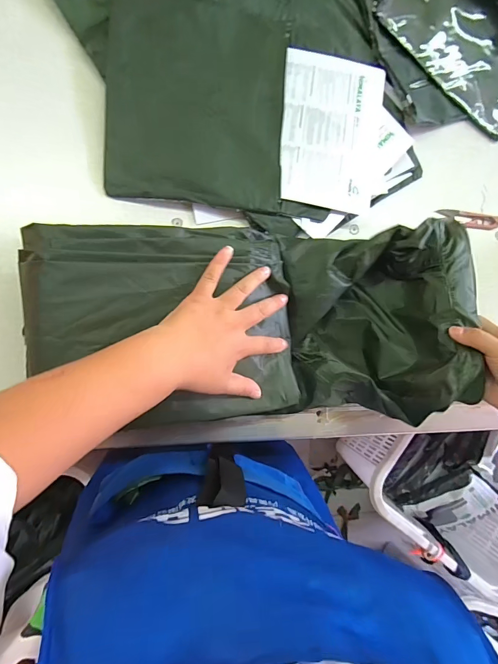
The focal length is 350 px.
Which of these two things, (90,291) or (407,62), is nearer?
(90,291)

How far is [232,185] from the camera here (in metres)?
0.443

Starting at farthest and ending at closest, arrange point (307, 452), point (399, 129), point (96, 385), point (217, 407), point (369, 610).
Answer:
1. point (307, 452)
2. point (399, 129)
3. point (217, 407)
4. point (96, 385)
5. point (369, 610)

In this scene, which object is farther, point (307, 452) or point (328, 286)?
point (307, 452)

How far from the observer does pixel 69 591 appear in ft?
0.598

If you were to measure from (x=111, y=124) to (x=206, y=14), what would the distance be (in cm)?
19.5

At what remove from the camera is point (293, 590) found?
183 millimetres

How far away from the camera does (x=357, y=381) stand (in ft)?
1.412

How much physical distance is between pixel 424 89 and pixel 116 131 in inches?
17.55

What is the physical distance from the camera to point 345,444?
1.326 m

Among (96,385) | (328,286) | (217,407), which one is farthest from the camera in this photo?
(328,286)

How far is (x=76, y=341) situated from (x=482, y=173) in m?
0.611

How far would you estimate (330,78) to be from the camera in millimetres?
468

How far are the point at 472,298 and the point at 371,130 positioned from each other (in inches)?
10.28

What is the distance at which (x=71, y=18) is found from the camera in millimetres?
429

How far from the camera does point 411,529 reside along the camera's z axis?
104.3 cm

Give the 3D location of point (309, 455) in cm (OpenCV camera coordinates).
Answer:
(23.7, 48.1, 138.5)

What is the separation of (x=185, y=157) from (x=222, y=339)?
25.2 centimetres

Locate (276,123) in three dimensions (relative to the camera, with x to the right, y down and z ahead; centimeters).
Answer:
(3.6, -27.4, 45.4)

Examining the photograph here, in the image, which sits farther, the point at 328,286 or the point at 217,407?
the point at 328,286

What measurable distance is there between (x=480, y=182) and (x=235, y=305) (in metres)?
0.452

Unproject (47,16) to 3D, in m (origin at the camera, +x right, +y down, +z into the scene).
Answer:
(-0.252, -0.395, 0.429)

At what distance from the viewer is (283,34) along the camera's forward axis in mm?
465
